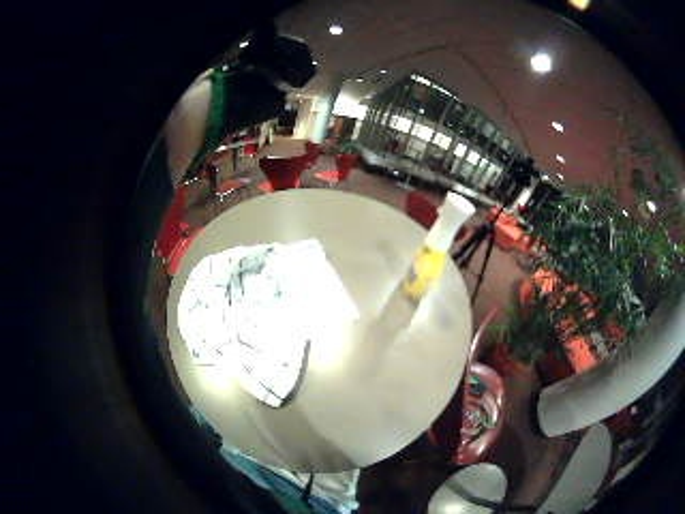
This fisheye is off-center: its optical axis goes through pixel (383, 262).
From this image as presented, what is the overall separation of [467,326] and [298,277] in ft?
1.491

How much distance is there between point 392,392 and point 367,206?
2.100 feet

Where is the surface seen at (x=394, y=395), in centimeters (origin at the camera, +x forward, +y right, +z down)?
(24.6, 2.2, 24.7)

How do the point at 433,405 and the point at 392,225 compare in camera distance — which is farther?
the point at 392,225

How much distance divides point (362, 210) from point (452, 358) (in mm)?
586

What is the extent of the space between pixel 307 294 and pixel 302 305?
28 millimetres

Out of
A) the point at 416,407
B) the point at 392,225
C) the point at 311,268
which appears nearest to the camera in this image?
the point at 416,407

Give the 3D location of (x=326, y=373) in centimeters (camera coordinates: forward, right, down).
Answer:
(24.5, -10.2, 20.0)

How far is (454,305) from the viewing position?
1.413 ft

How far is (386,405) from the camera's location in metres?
0.229

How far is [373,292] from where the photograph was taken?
0.394m

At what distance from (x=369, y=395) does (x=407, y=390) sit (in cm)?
7.5

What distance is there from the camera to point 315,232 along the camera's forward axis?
48.2 cm

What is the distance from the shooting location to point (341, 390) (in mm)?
231

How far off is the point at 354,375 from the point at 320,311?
5.78 inches

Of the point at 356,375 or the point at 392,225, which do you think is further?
the point at 392,225

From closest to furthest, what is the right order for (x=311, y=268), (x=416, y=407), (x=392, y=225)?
(x=416, y=407), (x=311, y=268), (x=392, y=225)

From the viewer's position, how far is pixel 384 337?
1.060 ft

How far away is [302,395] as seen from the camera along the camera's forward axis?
0.206 metres

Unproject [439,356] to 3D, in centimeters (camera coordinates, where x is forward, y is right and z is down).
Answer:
(31.8, 12.7, 21.0)

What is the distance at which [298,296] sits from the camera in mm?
327

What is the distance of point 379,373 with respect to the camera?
0.269 m

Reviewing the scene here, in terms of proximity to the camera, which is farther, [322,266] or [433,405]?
[322,266]
